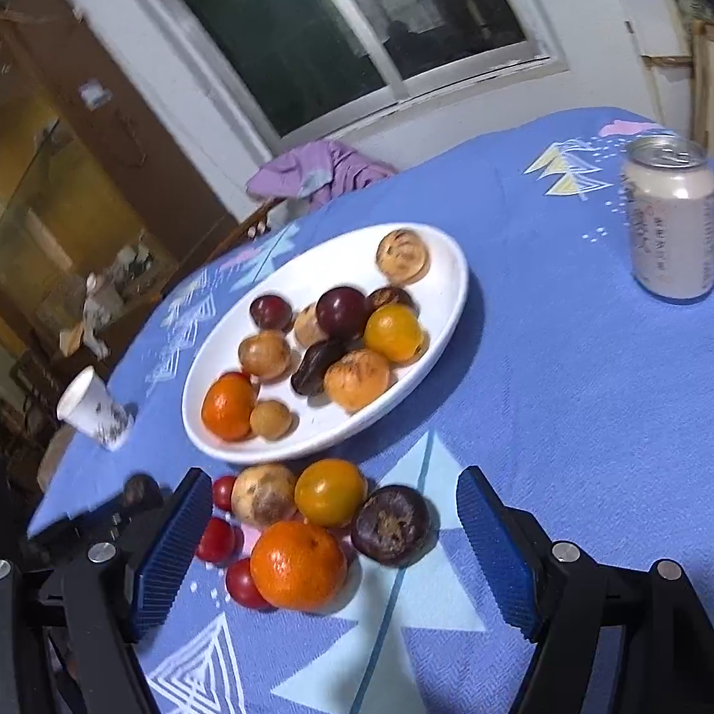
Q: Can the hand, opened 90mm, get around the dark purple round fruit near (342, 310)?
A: Yes.
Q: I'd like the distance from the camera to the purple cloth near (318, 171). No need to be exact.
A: ~1030mm.
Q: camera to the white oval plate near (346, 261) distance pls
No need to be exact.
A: ~382mm.
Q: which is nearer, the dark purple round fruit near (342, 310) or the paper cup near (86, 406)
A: The dark purple round fruit.
